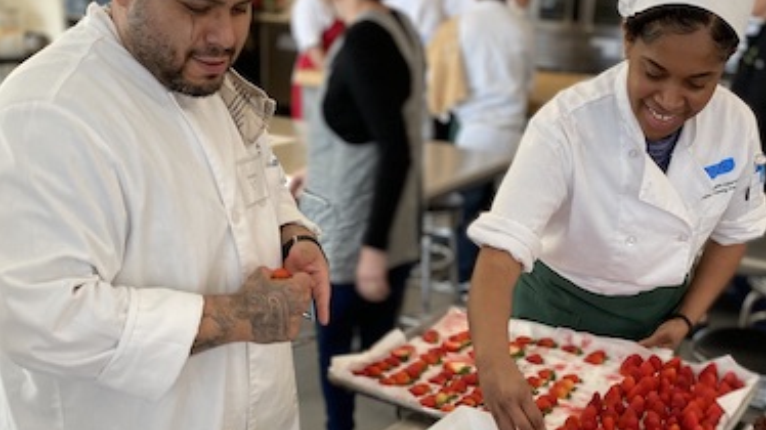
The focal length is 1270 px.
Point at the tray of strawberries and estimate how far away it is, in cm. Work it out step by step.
Position in the image: (572, 388)
Endpoints: (334, 359), (740, 416)
Apparent size = √((740 − 334)² + (416 − 359)²) = 410 px
Real size ≈ 67.2 cm
Distance from the camera = focal length × real size / apparent size = 1270 × 67.2 / 410 = 208.2 cm
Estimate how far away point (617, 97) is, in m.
2.01
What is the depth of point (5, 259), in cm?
155.4
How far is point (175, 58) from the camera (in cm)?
163.4
